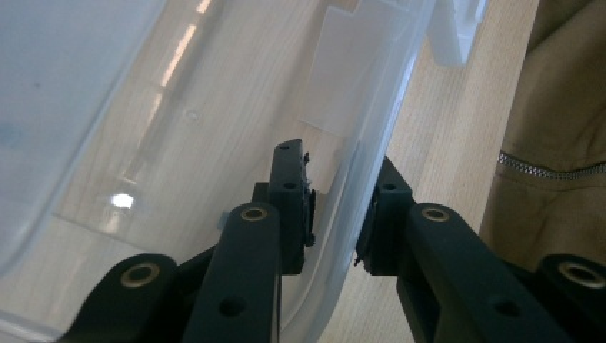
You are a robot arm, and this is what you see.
* **the spot at pixel (172, 140) camera distance:** 162 mm
* **distant one of the spot at pixel (416, 110), the spot at pixel (73, 182):** the spot at pixel (416, 110)
* **larger camera distance the spot at pixel (297, 16) or the spot at pixel (348, 223):** the spot at pixel (297, 16)
* **distance camera to the spot at pixel (468, 33):** 115 mm
* **the spot at pixel (558, 82) depth (from camera):** 202 mm
